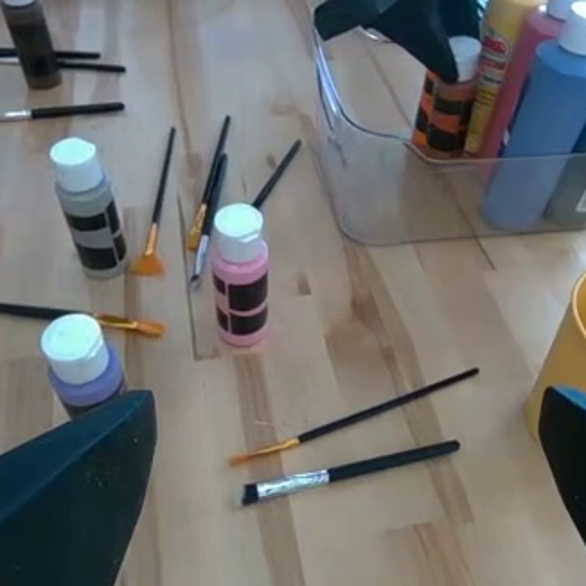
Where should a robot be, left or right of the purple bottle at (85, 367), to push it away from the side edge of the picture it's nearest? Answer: left
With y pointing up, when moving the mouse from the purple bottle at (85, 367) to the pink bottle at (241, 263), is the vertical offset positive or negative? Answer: positive
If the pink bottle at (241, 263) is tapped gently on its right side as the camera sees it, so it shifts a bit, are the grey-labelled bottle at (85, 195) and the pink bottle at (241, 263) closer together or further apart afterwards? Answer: closer together
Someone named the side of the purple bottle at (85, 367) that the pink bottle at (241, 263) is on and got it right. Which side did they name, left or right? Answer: right
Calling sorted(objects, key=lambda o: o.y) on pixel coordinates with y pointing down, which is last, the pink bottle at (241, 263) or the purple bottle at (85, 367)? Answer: the purple bottle
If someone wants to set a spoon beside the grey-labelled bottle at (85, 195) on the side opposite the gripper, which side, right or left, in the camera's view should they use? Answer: left
